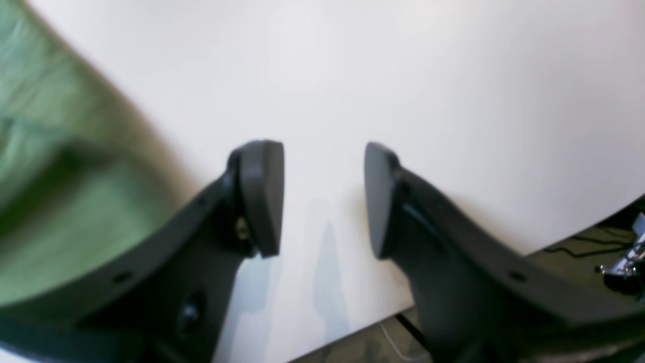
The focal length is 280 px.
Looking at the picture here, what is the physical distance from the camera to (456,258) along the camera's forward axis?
0.202 ft

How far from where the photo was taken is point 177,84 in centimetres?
14.5

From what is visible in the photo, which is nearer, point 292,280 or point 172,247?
point 172,247

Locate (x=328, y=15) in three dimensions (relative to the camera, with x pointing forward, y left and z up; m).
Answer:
(0.162, -0.003, 0.098)

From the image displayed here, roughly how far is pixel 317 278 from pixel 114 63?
15.6cm

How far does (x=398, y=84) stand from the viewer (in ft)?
0.56

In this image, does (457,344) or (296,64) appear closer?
(457,344)

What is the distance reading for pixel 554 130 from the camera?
199 millimetres

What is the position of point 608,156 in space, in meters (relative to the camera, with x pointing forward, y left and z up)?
(0.211, -0.221, 0.020)

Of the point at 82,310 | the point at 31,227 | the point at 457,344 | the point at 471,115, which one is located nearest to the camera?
the point at 82,310

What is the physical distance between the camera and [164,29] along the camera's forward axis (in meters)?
0.14

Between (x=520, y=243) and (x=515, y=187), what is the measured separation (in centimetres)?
3.9

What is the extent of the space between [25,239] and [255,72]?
0.460ft

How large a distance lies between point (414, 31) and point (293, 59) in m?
0.08

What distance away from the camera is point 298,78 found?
0.520 feet

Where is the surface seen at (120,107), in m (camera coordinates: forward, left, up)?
(0.139, 0.103, 0.038)

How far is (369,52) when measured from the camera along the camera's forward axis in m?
0.17

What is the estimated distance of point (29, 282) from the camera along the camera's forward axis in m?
0.13

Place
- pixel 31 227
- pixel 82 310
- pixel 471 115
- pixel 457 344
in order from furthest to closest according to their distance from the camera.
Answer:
pixel 471 115
pixel 31 227
pixel 457 344
pixel 82 310

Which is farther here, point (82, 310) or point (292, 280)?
point (292, 280)

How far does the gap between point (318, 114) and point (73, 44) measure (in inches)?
5.00

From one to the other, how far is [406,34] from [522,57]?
90mm

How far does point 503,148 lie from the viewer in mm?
189
